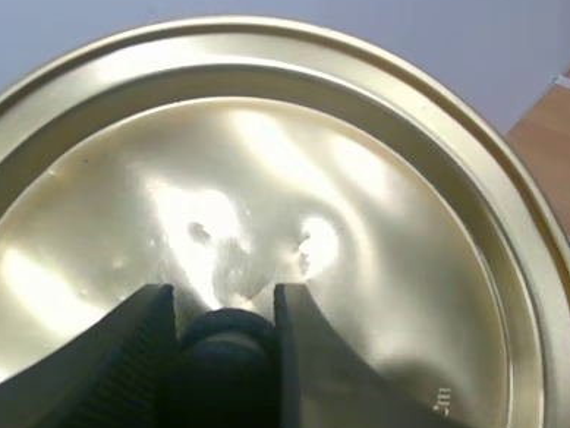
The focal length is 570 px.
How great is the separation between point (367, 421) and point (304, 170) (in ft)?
0.28

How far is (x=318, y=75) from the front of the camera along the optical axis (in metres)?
0.14

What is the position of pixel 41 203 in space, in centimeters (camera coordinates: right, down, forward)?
(-6.2, -0.3, 14.5)

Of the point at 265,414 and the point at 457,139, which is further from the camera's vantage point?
the point at 457,139

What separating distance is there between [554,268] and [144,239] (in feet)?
0.32

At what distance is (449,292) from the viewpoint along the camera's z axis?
14.2 centimetres

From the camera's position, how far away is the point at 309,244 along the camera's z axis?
0.469 feet

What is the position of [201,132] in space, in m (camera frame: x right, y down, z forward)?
(-0.021, -0.021, 0.144)

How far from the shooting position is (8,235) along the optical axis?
14.5cm

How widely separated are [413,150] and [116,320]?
0.263 ft

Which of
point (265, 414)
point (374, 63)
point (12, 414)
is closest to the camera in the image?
point (12, 414)

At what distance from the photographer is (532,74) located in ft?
1.87

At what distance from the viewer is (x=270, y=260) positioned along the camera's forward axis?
5.60 inches

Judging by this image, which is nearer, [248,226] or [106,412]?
[106,412]

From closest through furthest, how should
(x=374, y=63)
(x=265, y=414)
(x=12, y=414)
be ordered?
(x=12, y=414), (x=265, y=414), (x=374, y=63)

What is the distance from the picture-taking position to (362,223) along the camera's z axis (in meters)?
0.14

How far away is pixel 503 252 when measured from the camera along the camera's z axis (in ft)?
0.45

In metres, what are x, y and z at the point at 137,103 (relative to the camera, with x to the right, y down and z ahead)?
(-0.038, -0.028, 0.143)

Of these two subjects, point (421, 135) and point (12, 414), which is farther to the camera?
point (421, 135)

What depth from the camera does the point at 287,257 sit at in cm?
14.2

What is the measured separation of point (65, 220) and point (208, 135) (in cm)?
4.2

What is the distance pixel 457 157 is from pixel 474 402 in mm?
59

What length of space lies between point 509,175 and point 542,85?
52.3 cm
